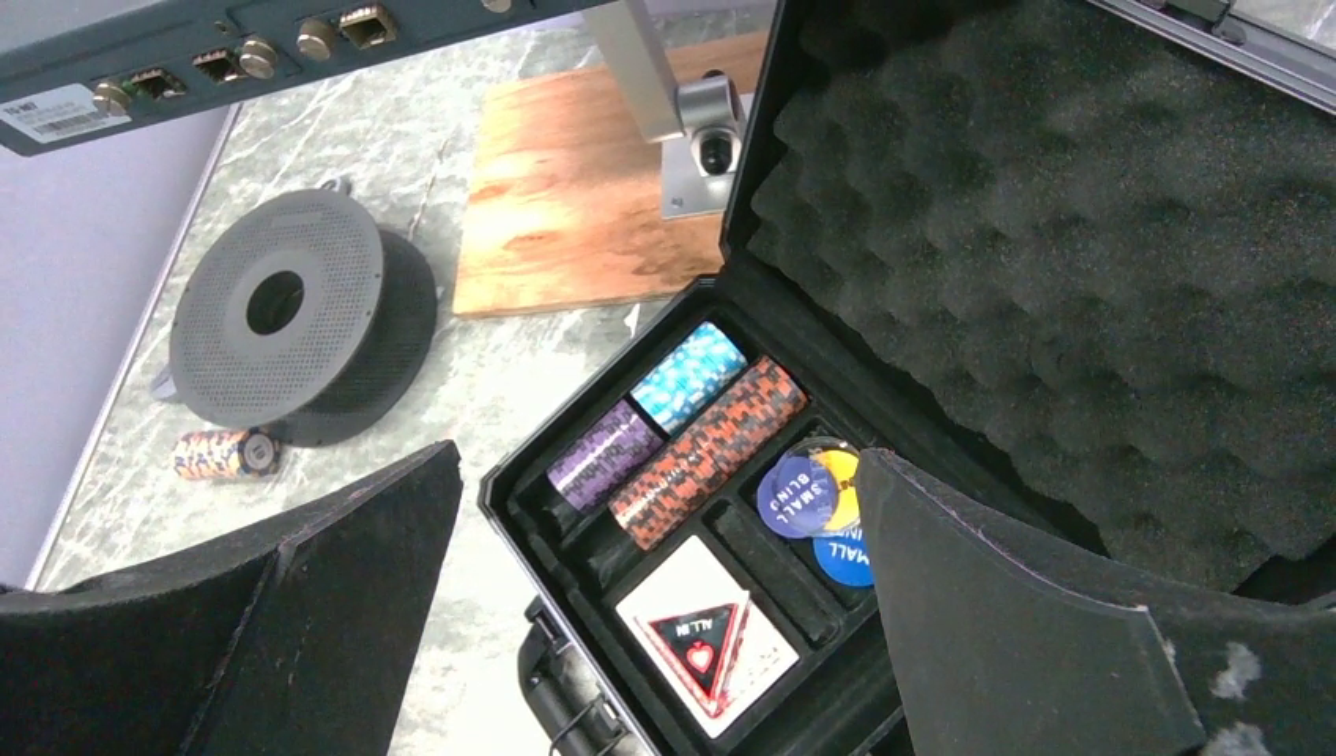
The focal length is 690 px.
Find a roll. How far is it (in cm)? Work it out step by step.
Pixel: (763, 400)
Endpoints: (625, 529), (788, 376)
Size in pixels = sqrt((788 - 625)**2 + (529 - 376)**2) = 224 px
True size ~ 13.2 cm
Depth = focal length * true size / size in pixels = 690 * 13.2 / 224 = 40.7 cm
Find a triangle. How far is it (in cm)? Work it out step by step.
Pixel: (693, 637)
Endpoints: (695, 611), (722, 707)
Size in pixels = sqrt((722 - 695)**2 + (707 - 611)**2) = 100 px
True size ~ 5.2 cm
Depth = focal length * true size / size in pixels = 690 * 5.2 / 100 = 35.9 cm
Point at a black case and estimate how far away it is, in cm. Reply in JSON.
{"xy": [827, 712], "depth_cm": 36.8}
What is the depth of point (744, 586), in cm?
39.6
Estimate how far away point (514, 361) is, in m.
0.519
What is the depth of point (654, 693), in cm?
37.8
